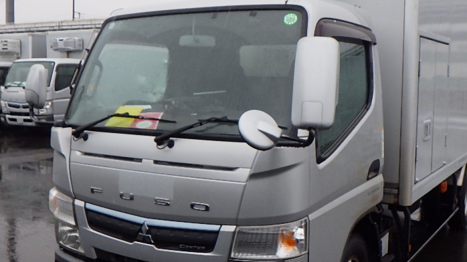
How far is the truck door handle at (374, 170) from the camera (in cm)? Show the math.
Edge pixels: (377, 159), (372, 178)
Physical span ≈ 12.3 cm
Apparent span = √((377 − 372)² + (178 − 159)²) = 20 px
Focal length ≈ 550 px
Depth = focal length × physical span ÷ apparent span = 550 × 12.3 ÷ 20 = 338.2 cm
